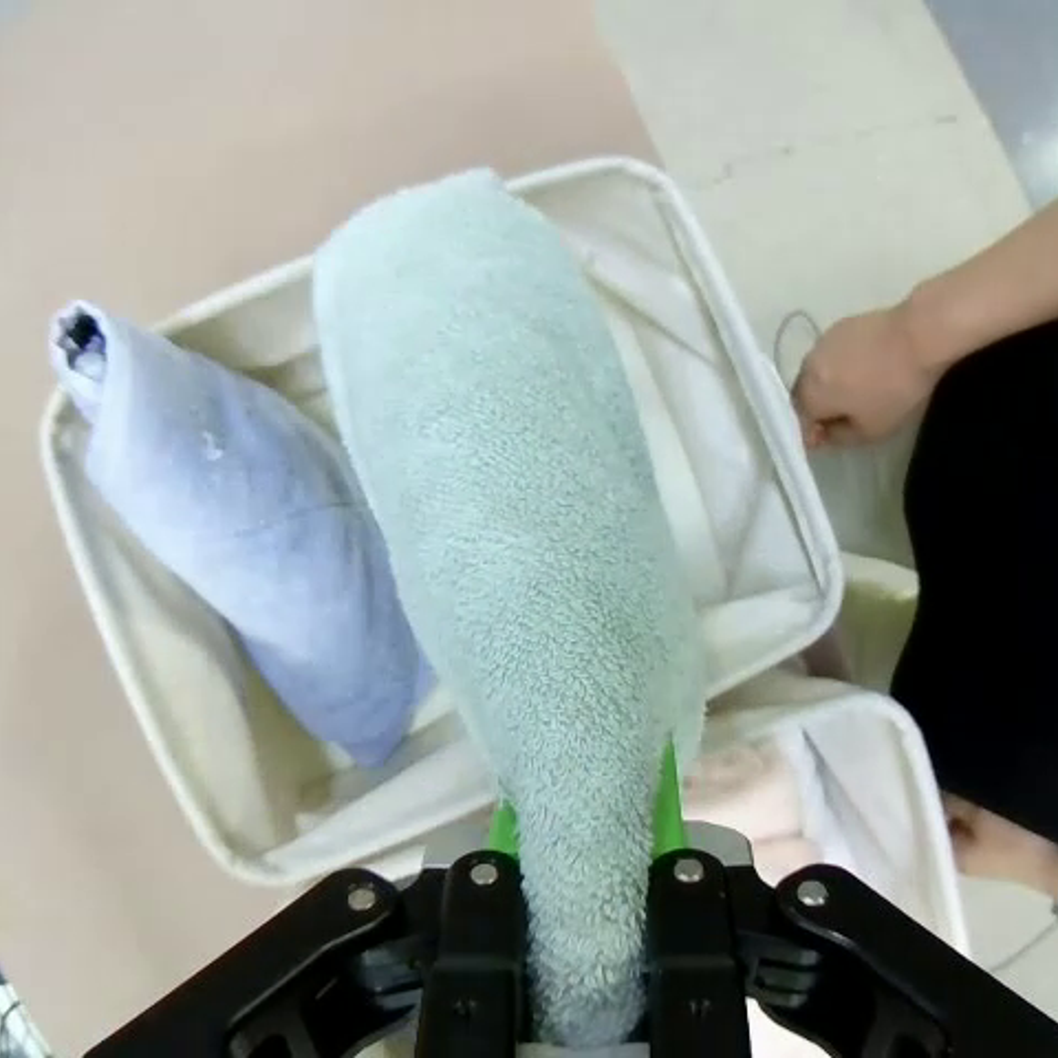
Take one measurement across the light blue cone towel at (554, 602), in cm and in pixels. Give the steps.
True size ≈ 4.9 cm
Edges: (424, 645), (677, 562)
Size in pixels = √((677 - 424)² + (645 - 562)²) = 266 px
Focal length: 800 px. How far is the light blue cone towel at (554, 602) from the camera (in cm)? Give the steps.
Depth = focal length × true size / size in pixels = 800 × 4.9 / 266 = 14.7 cm
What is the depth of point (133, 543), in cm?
29.7
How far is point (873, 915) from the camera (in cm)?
9.0
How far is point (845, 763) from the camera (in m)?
0.338
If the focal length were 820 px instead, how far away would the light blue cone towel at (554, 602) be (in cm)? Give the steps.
Depth = focal length × true size / size in pixels = 820 × 4.9 / 266 = 15.1 cm
